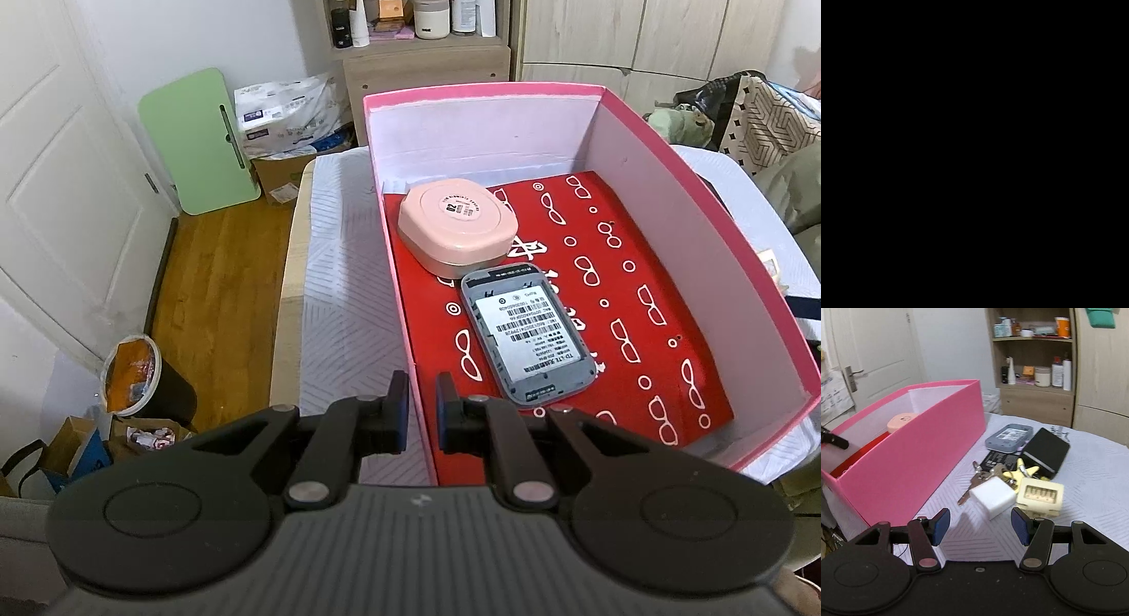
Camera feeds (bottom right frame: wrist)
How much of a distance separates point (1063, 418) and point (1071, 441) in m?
0.724

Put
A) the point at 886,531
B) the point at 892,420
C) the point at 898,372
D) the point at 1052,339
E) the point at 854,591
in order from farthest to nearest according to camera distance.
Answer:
the point at 898,372 > the point at 1052,339 > the point at 892,420 > the point at 886,531 > the point at 854,591

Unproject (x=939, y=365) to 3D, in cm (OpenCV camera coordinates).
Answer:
(-32.4, -87.9, 142.2)

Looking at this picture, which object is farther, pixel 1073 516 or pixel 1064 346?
pixel 1064 346

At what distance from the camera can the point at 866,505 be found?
0.145 m

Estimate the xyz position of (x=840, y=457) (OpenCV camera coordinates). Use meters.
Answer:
(-0.252, -0.012, 0.263)

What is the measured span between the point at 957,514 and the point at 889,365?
4.780 ft

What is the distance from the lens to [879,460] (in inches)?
6.01

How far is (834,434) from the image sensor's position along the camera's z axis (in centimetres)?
24.6

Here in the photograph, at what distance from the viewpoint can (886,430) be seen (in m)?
0.351

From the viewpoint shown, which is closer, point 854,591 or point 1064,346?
point 854,591

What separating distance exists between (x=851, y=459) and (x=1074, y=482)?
0.381m

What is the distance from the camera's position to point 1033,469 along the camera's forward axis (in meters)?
0.224

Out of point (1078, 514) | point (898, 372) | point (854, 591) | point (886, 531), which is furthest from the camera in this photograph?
point (898, 372)

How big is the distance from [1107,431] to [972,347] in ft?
3.685

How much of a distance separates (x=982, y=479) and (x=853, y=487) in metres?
0.166

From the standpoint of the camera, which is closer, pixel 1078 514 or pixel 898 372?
pixel 1078 514

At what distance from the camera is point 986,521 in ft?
0.622

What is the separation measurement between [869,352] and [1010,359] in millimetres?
1025

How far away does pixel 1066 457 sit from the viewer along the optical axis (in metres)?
0.257

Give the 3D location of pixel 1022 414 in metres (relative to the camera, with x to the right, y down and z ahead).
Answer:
(0.289, -0.297, 1.035)

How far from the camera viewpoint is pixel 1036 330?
73.7cm

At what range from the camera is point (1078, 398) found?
0.776m
